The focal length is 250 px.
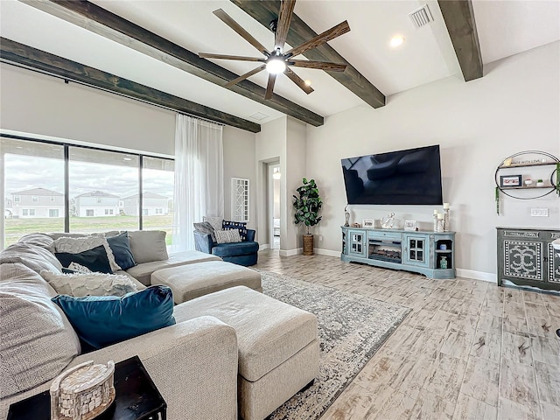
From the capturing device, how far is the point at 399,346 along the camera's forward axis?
2082 mm

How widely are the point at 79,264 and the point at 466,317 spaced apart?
3959 millimetres

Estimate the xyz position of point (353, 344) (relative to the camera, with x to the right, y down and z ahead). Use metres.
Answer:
(0.63, 1.16, 2.12)

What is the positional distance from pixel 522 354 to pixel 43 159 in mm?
6376

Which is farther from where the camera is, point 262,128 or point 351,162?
point 262,128

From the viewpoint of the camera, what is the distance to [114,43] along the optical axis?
10.5 feet

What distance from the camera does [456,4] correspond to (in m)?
2.38

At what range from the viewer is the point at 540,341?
211cm

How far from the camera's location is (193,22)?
2.87 meters

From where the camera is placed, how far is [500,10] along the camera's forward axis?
277 centimetres

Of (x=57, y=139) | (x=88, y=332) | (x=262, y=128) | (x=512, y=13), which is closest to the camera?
(x=88, y=332)

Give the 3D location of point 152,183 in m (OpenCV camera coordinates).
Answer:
(-2.68, -0.56, 5.16)

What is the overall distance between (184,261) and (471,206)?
449 centimetres

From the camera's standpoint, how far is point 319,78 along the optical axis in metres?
4.14

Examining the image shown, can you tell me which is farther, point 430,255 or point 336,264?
point 336,264

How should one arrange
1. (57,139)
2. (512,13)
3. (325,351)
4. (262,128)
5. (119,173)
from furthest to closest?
(262,128) → (119,173) → (57,139) → (512,13) → (325,351)

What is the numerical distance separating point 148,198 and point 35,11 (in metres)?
3.08

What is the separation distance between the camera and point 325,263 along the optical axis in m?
5.05

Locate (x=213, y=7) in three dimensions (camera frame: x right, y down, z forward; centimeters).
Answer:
(-73, -221, 267)

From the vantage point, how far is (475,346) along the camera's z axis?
2.05m

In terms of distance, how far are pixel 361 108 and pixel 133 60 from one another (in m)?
4.25

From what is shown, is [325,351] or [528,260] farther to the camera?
[528,260]

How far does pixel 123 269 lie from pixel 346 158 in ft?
14.7
